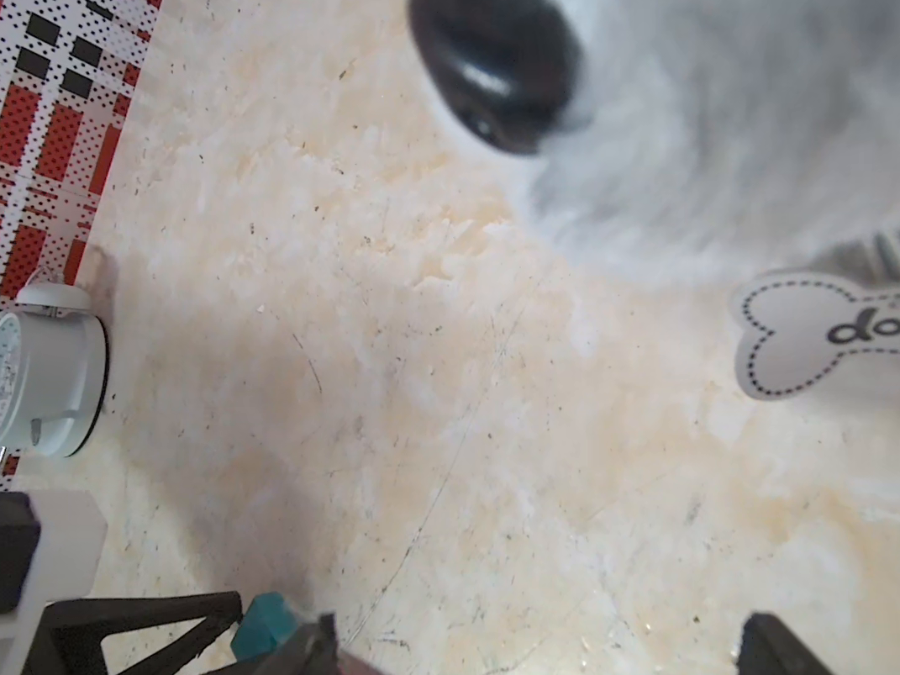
Prompt: My fingers vs the teal block at (270, 623): how far apart, left to right?
Response: Something like 137 mm left.

Prompt: Determine the axial distance between the fingertips and the teal block at (270, 623).
Response: Looks like 141 mm.

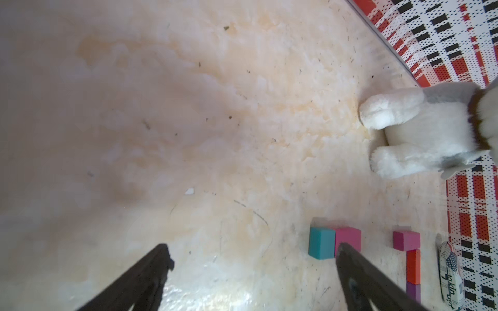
Prompt: My fingers vs the teal block at (320, 249): how far apart, left to right?
Response: Something like 79 mm right.

Prompt: Determine the axial distance between the fingertips and the red block at (412, 254).
Response: Looks like 163 mm.

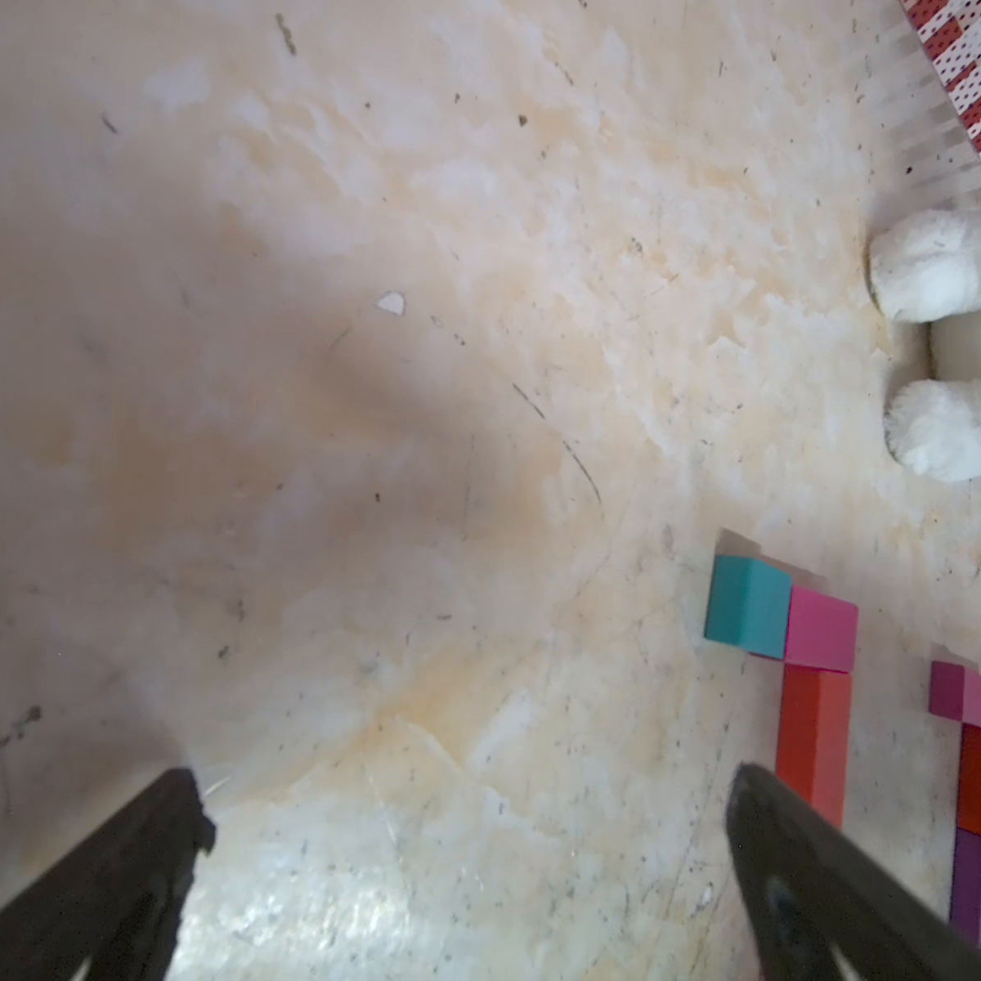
Prompt: My fingers vs the small magenta block at (967, 700): how far apart, left to right?
Response: Something like 298 mm right.

Prompt: Determine the axial distance between the fingertips and the magenta square at (820, 642).
Response: Looks like 109 mm.

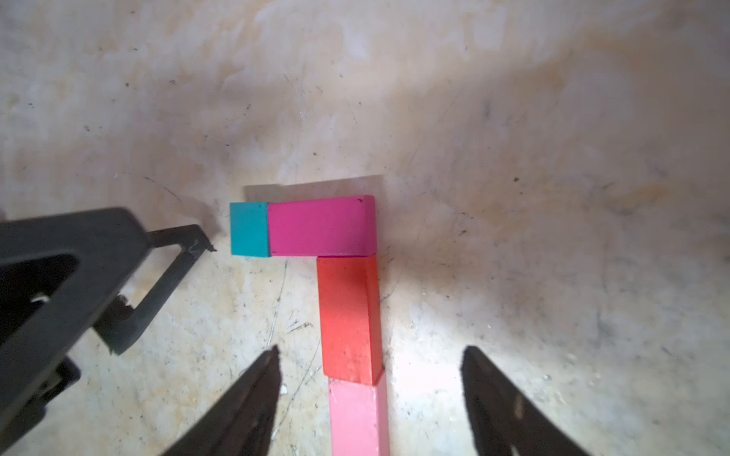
Prompt: My fingers vs the pink rectangle at (318, 227): how far apart, left to right?
Response: Something like 26 mm left.

Prompt: Determine the axial distance between the fingertips and the pink rectangle at (318, 227).
Response: Looks like 57 mm.

